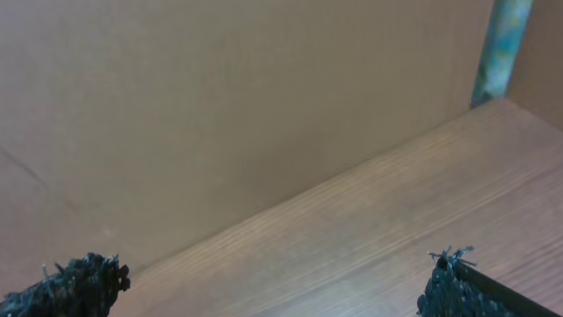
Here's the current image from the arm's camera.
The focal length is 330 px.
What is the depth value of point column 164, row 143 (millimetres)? Depth: 425 mm.
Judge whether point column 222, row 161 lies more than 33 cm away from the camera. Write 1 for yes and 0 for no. 1
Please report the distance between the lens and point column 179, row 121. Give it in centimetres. Close to 41.2 cm.
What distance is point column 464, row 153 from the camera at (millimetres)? It's about 552 mm away.
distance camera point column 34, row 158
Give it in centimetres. About 37.4 cm from the camera.
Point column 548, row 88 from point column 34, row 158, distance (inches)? Close to 29.2 in.
